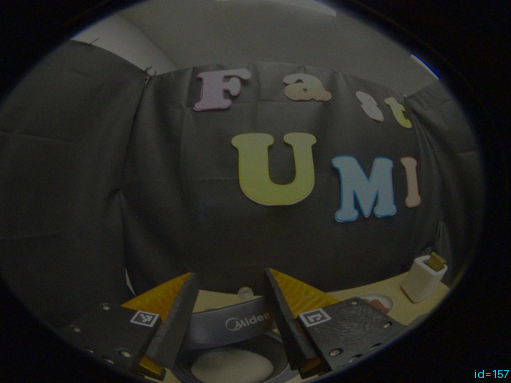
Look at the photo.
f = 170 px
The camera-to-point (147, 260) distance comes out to 60.2 cm.
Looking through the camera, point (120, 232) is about 56.2 cm away.
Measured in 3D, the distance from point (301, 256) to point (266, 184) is 36.5 cm.
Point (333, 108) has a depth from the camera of 70.4 cm.
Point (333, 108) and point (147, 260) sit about 123.6 cm from each other.
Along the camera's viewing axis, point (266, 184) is 65.3 cm out.
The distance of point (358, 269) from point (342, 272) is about 9.9 cm.
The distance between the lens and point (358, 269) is 63.1 cm.
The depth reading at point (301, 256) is 64.3 cm.
